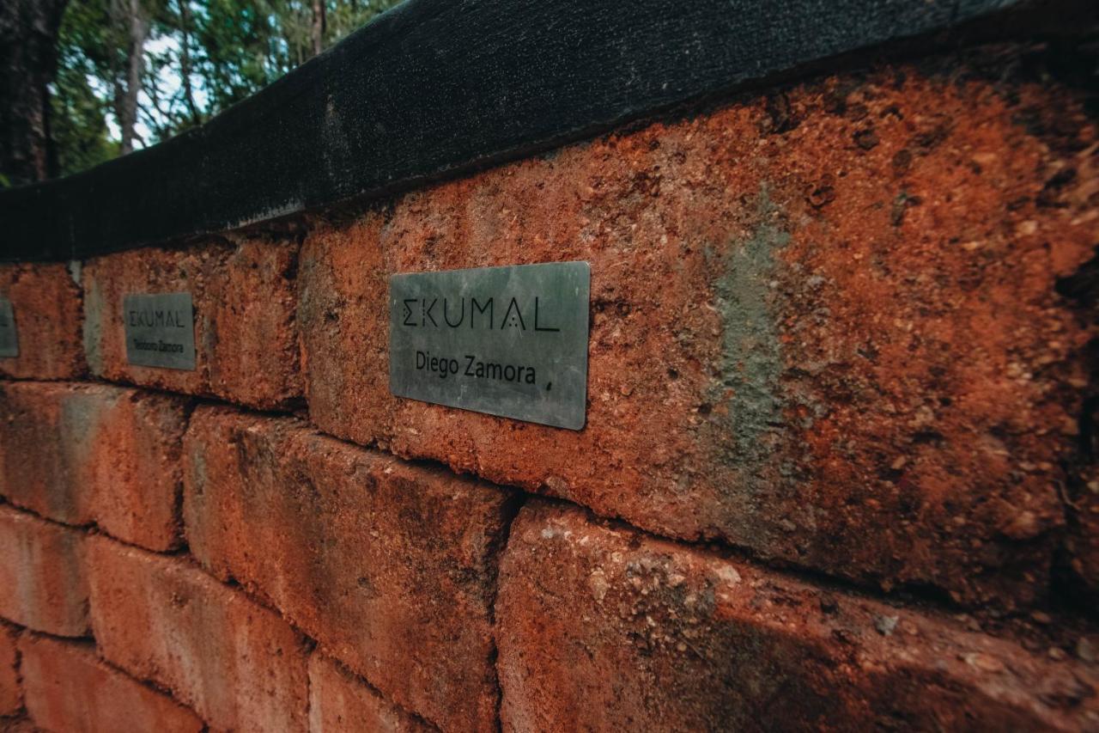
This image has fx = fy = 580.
3D dist the red brick at (355, 553) to the engraved nameplate at (494, 341):
253 mm
the engraved nameplate at (494, 341) camera range:
393 mm
the red brick at (355, 553) depth:
507 mm
distance from camera to point (444, 45):
401 mm
